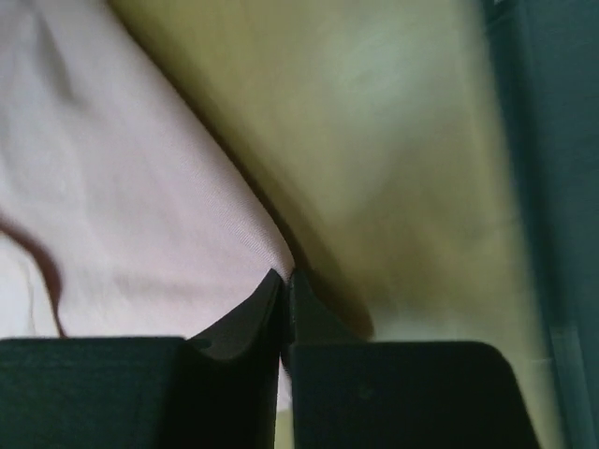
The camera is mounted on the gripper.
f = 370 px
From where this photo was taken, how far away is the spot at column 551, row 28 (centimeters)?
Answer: Approx. 10.7 cm
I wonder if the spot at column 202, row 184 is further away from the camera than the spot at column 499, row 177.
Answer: Yes
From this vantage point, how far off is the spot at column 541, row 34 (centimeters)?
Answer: Approx. 10.8 cm
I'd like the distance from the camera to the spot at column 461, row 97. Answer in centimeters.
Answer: Approx. 12.2 cm
